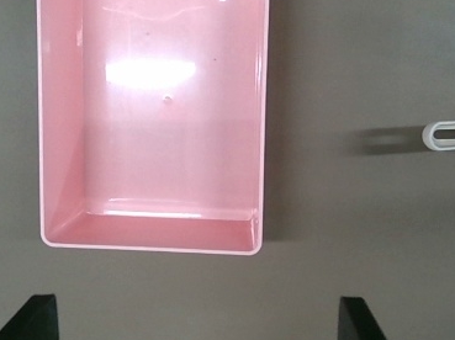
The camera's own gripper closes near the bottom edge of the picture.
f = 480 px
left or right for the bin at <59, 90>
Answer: Left.
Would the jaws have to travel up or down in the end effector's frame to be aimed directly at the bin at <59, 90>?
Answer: Up.
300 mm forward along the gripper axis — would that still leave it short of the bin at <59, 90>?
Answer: Yes.
